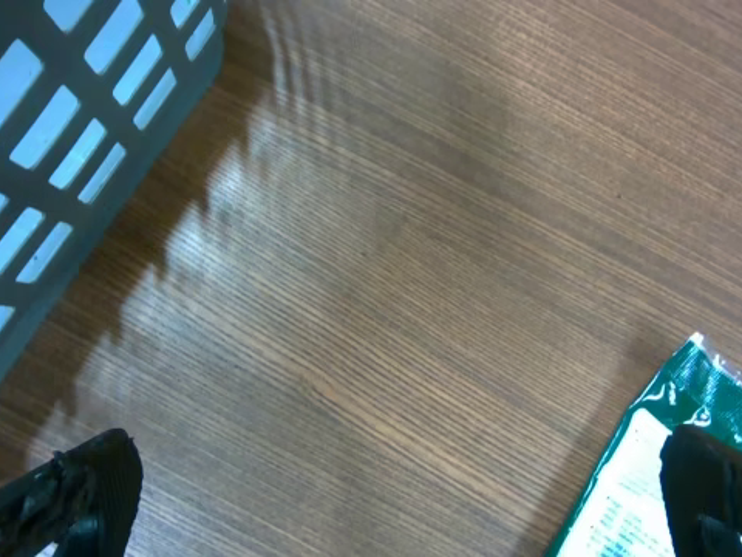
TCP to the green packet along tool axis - 12.8 cm
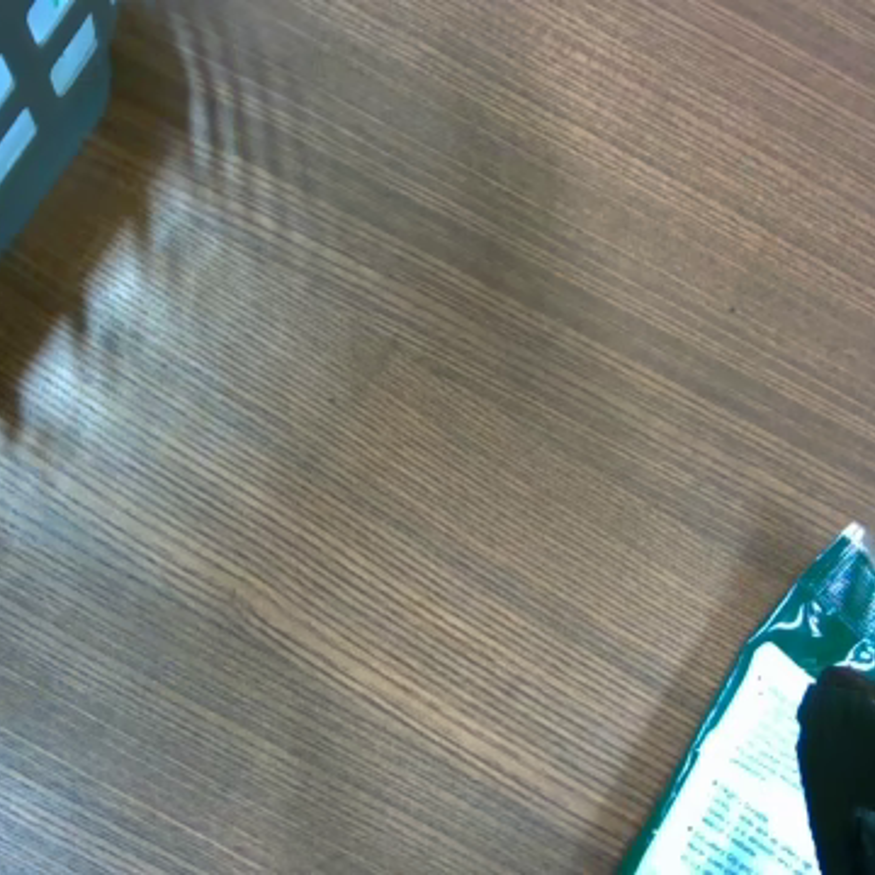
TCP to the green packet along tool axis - 12.8 cm
